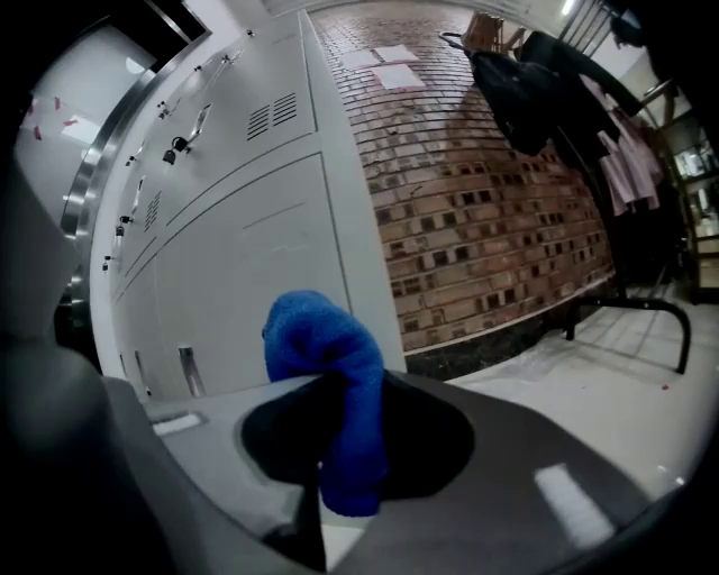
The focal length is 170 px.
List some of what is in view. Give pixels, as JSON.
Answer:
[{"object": "rail", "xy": [636, 302]}]

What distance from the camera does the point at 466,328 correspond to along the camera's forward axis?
0.509 meters

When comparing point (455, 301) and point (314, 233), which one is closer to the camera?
point (314, 233)

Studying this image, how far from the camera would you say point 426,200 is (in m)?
0.530

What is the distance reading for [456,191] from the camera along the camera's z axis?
0.513 metres

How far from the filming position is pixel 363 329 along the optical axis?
0.308 feet

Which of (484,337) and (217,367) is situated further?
(484,337)

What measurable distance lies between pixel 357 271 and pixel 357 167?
0.085 m

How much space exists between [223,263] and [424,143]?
77.2 centimetres

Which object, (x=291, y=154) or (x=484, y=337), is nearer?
(x=291, y=154)

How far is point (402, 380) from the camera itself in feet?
0.281

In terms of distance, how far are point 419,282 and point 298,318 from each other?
1.631ft

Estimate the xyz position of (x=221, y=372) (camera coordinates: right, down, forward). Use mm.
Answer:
(-149, 92, 141)

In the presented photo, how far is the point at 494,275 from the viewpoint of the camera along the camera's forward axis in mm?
495

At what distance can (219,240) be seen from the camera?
0.461 ft

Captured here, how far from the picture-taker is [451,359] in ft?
1.648

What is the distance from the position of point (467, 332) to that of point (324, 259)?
1.884ft

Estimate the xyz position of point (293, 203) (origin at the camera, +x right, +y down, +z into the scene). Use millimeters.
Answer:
(-56, -69, 128)
